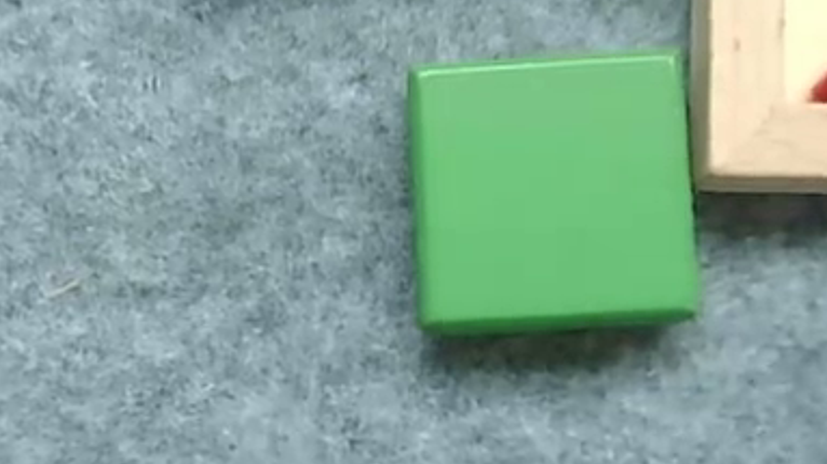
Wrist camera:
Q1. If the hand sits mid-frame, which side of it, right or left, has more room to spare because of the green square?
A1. Left

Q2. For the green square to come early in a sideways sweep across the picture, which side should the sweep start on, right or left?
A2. Right

